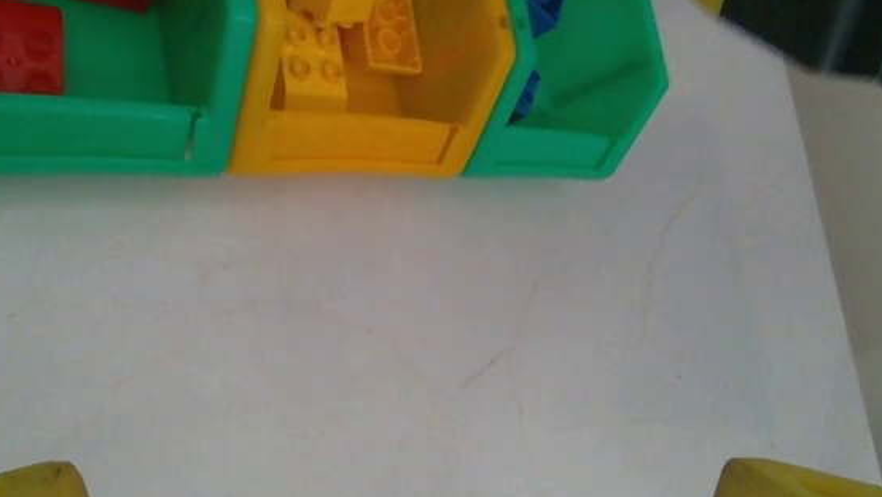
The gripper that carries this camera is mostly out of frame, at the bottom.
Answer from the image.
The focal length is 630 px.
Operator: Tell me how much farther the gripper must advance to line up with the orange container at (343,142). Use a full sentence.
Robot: Moving straight along its axis, the tool tip reaches the level of the orange container at (343,142) after 19.3 centimetres.
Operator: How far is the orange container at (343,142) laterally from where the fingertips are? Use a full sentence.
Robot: Laterally, the orange container at (343,142) lies away from the gripper tips by 2.3 centimetres left.
